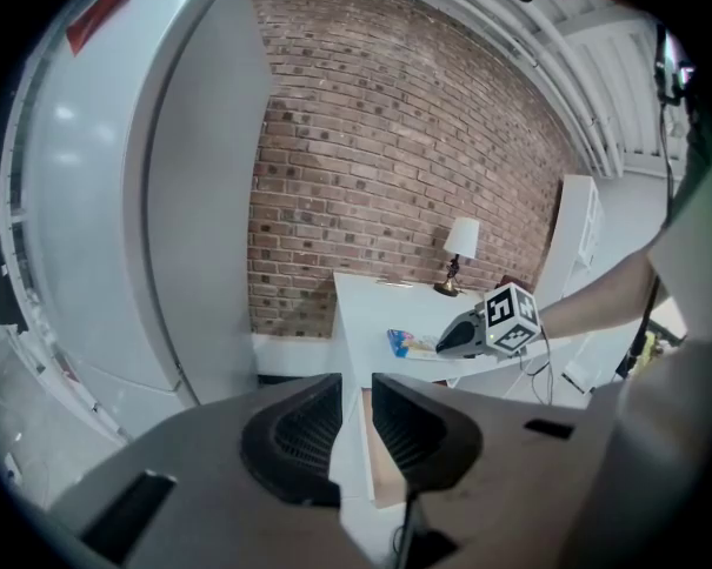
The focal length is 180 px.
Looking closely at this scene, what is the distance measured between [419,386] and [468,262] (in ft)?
3.662

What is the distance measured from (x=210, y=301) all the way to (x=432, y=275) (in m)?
0.988

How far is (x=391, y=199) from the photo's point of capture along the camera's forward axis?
0.740m

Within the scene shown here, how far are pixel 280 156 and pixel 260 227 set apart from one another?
0.302 m

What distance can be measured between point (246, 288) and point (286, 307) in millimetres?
221

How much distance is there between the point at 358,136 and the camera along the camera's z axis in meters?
0.606

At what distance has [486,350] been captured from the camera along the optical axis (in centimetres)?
25.4

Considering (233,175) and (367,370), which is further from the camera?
(233,175)

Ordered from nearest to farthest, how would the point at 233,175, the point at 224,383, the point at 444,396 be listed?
the point at 444,396
the point at 233,175
the point at 224,383

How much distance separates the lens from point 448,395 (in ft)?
0.217

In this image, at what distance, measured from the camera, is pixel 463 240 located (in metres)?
0.725

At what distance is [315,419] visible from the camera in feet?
0.239

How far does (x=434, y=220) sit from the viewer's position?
82.1cm

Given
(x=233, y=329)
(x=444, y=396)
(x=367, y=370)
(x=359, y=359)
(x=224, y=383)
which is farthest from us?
(x=233, y=329)

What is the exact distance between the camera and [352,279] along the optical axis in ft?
2.573

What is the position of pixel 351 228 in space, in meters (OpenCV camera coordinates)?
(-0.020, -0.247, 0.757)

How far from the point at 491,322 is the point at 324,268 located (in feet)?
2.242

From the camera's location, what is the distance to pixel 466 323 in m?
0.311

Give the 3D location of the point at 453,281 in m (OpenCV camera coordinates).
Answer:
(0.503, -0.015, 0.847)

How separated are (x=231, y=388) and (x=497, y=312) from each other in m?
0.786

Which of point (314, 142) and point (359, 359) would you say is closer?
point (359, 359)

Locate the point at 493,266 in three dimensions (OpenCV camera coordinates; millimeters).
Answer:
(937, -122, 1031)

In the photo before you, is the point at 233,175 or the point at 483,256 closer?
the point at 233,175
